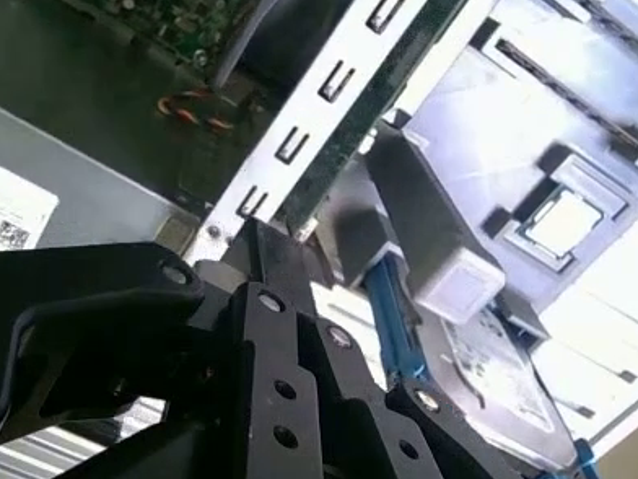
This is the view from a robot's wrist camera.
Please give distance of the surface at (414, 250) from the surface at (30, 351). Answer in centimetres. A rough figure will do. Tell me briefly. Approximately 21cm.
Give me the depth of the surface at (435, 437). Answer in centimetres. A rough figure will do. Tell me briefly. About 11cm.
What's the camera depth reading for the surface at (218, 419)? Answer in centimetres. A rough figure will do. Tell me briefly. About 9cm.
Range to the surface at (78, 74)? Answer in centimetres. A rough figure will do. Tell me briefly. About 25cm.
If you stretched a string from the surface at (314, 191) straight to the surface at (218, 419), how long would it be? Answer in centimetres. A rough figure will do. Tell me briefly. roughly 22cm
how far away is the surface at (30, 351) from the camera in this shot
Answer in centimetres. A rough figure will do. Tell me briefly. Maybe 8cm.
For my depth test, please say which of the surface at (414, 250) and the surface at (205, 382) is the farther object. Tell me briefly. It would be the surface at (414, 250).
